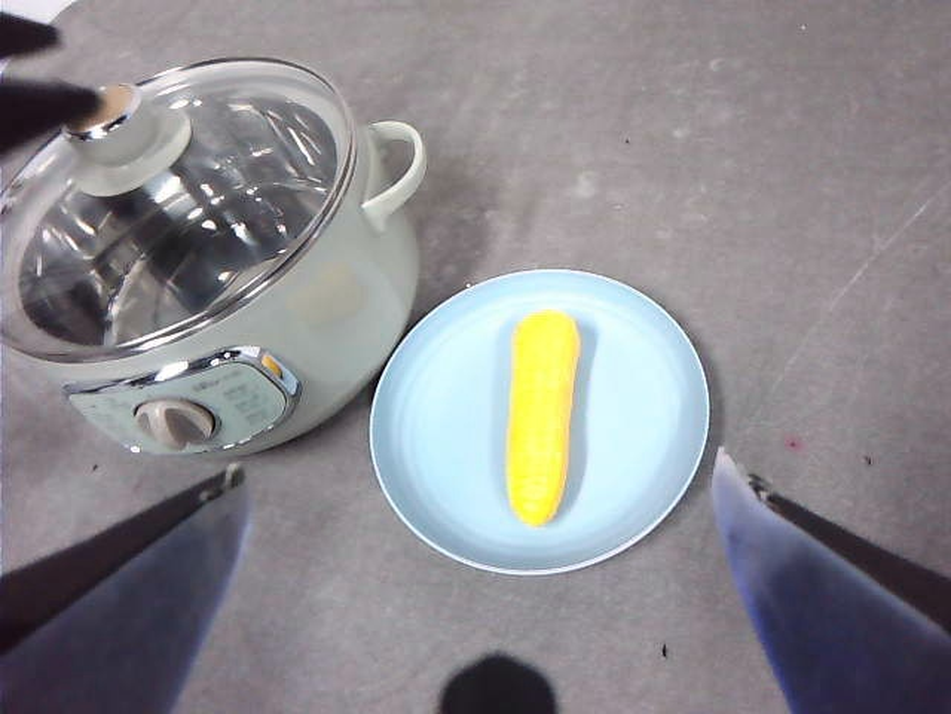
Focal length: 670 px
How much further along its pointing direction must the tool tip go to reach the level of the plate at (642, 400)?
250 mm along the approach axis.
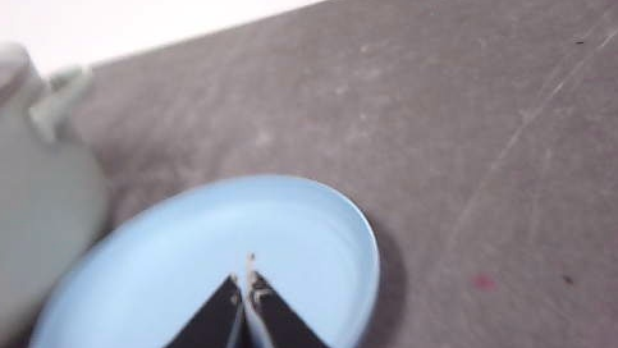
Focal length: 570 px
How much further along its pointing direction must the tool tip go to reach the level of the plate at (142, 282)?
208 mm along the approach axis.
